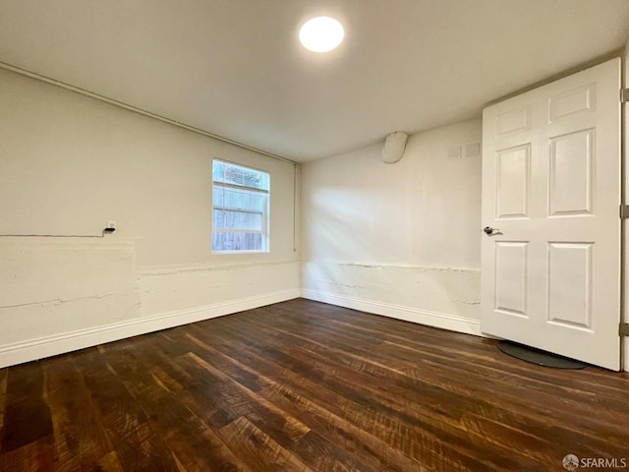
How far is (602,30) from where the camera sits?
166cm

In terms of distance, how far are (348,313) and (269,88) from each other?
2.84 meters

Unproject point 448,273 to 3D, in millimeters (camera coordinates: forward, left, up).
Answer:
(2941, -1542, -435)

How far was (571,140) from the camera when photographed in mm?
2037

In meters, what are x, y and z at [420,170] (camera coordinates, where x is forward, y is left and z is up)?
(3.20, -1.32, 0.82)

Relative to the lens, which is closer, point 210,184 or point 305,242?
point 210,184

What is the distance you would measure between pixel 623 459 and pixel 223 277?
3.50 m

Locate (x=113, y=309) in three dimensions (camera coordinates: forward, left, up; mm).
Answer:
(2531, 1988, -724)

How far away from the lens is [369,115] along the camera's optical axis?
2771 millimetres

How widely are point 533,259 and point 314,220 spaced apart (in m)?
2.90

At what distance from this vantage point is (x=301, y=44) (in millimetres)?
1757

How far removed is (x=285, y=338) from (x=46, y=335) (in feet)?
6.68

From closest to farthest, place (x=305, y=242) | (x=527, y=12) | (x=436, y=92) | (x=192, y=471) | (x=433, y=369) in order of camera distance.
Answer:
(x=192, y=471) → (x=527, y=12) → (x=433, y=369) → (x=436, y=92) → (x=305, y=242)

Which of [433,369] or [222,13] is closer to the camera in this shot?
[222,13]

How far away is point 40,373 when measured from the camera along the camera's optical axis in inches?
75.0

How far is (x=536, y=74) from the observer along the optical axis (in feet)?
6.83

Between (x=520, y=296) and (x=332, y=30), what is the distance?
2.61m

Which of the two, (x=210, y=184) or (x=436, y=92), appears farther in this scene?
(x=210, y=184)

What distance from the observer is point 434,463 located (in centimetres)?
110

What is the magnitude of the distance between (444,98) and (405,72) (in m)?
0.64

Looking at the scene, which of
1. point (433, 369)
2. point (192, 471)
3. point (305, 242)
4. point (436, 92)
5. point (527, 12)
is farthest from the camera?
point (305, 242)

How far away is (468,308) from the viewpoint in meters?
2.77

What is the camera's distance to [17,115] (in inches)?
82.1
